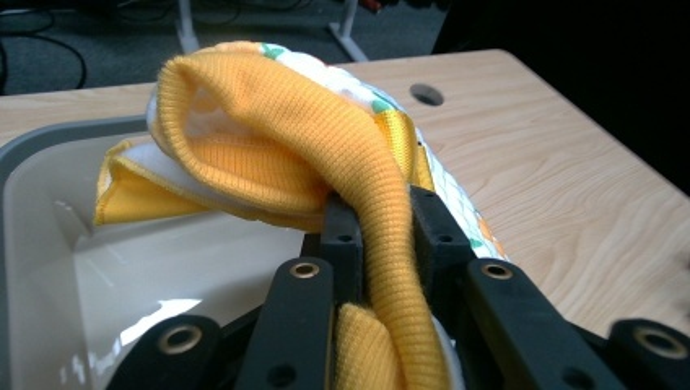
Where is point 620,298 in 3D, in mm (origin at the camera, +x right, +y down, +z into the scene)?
(263, 98, 334)

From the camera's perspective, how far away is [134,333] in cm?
21.9

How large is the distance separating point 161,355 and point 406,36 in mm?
2164

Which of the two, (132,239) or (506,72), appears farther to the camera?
(506,72)

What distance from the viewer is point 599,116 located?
0.885 meters

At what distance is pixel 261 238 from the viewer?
0.282 meters

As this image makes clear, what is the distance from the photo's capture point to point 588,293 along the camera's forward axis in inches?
12.94

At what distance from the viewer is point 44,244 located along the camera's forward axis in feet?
0.657

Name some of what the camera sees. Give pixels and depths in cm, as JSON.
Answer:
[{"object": "garment", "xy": [269, 147], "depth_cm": 9.8}]

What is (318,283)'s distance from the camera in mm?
66

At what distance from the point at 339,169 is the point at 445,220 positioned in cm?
2.8

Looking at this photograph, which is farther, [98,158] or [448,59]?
[448,59]

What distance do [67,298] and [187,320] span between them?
0.680 ft

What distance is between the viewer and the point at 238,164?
0.095 meters

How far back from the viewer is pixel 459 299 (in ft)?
0.249

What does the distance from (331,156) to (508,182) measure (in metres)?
0.366

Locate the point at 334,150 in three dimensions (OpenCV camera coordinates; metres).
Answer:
(-0.003, -0.011, 0.088)

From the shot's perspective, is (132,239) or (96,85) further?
(96,85)
